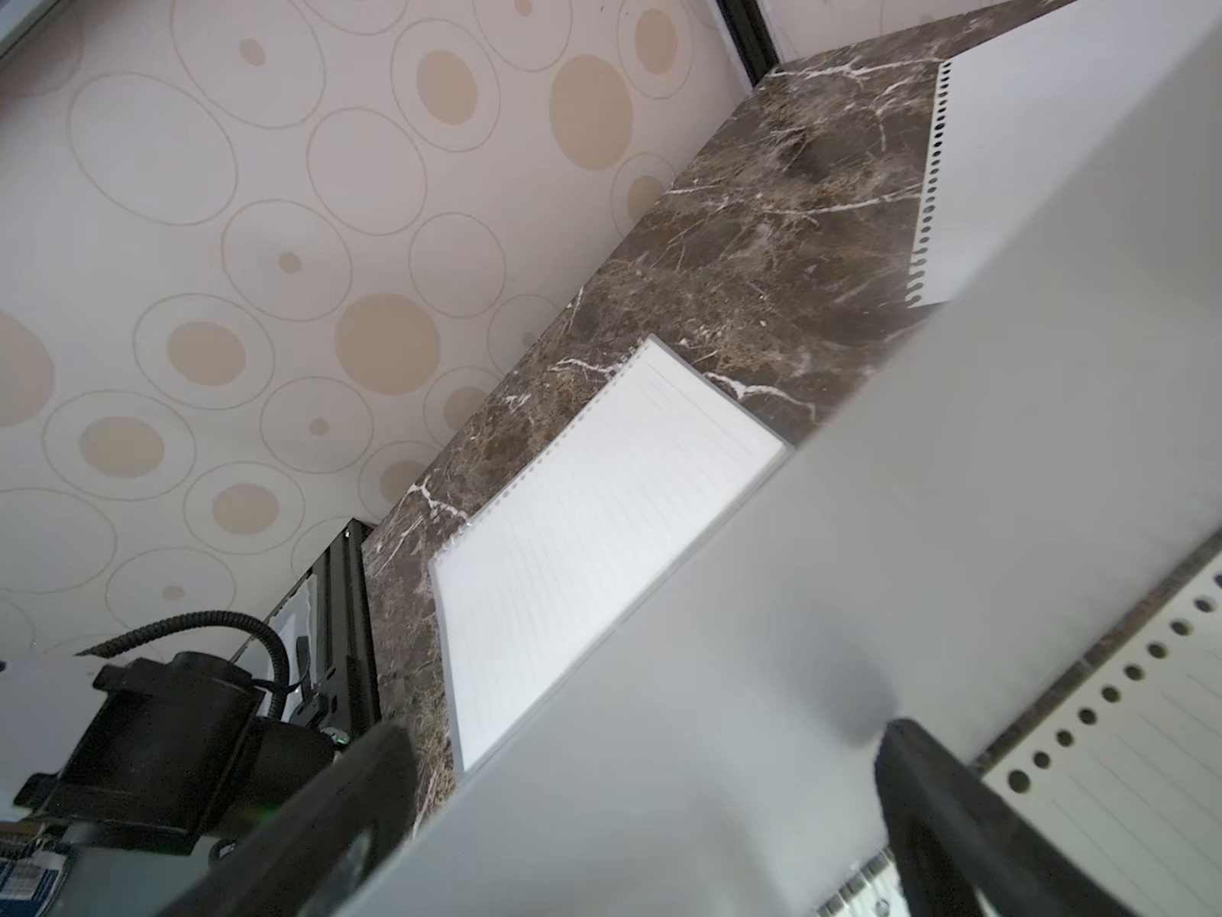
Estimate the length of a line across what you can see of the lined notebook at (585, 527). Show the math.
Physical span ≈ 26.0 cm
Edge pixels: (446, 668), (720, 392)
Span in pixels = √((720 - 446)² + (668 - 392)²) = 389 px
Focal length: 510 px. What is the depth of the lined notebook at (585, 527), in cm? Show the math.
Depth = focal length × physical span / span in pixels = 510 × 26.0 / 389 = 34.1 cm
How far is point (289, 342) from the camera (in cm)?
51.9
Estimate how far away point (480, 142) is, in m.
0.542
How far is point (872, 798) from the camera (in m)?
0.152
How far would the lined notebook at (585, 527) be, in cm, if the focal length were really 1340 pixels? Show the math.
Depth = focal length × physical span / span in pixels = 1340 × 26.0 / 389 = 89.6 cm
